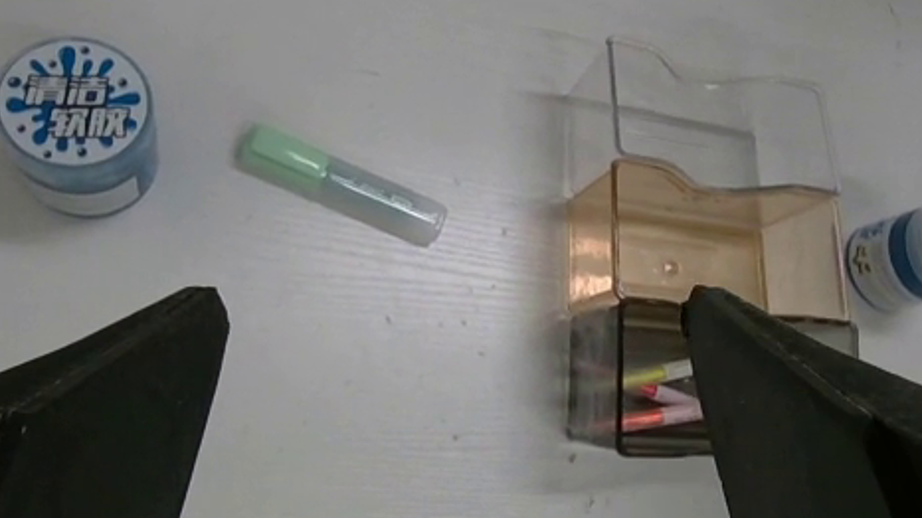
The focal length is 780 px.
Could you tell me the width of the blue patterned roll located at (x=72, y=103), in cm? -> 6.1cm
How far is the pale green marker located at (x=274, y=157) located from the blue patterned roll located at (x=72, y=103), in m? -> 0.104m
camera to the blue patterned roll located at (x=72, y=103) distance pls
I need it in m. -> 0.329m
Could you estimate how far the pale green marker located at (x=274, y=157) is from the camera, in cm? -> 40.9cm
